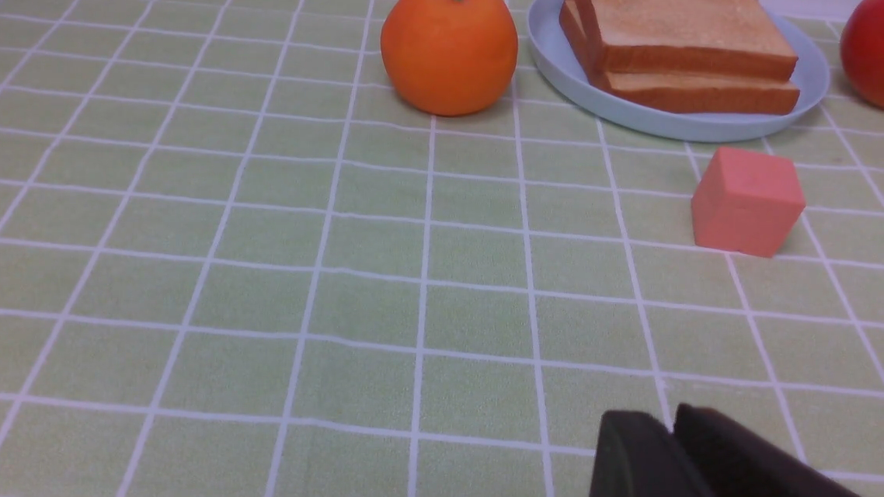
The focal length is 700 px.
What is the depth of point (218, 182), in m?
0.346
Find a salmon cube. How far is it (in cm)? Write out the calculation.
Location: (746, 201)
Edges: (740, 252), (757, 152)
Apparent size = √((757 − 740)² + (252 − 152)²) = 101 px
Physical size ≈ 4.8 cm
Depth = focal length × physical size ÷ apparent size = 700 × 4.8 ÷ 101 = 33.3 cm
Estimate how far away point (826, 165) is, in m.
0.394
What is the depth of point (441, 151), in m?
0.377
